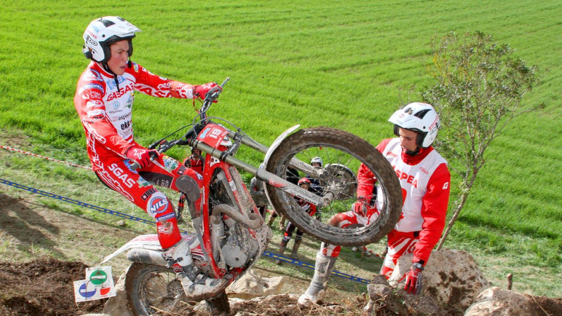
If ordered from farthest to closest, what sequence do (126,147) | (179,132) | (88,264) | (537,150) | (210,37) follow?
(210,37) > (537,150) > (179,132) > (88,264) > (126,147)

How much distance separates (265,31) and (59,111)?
443 inches

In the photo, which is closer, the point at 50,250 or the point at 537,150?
the point at 50,250

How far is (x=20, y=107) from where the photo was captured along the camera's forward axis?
11.4 meters

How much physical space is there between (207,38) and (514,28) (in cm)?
1484

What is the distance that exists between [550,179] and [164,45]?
41.9 feet

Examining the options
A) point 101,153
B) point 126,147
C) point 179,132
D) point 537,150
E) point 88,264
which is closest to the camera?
point 126,147

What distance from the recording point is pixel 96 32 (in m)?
4.63

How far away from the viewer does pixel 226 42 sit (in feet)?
63.5

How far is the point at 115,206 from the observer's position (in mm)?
8117

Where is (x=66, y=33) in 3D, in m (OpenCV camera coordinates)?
(-7.31, -4.23, 17.48)

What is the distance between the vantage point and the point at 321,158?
736 centimetres

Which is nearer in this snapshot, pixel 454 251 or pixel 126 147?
pixel 126 147

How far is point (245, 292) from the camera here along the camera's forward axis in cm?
609

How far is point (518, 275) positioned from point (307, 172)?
4.51 m

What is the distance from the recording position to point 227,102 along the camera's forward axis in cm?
1385

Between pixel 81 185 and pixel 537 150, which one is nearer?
pixel 81 185

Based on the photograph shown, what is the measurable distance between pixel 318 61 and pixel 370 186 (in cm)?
1409

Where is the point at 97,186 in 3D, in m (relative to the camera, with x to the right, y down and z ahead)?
(-3.10, 0.47, 8.66)

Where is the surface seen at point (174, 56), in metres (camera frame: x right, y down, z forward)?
(-3.50, -3.34, 16.92)

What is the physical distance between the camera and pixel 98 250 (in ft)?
22.7

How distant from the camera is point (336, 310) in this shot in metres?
4.72

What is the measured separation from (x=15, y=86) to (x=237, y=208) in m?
10.4
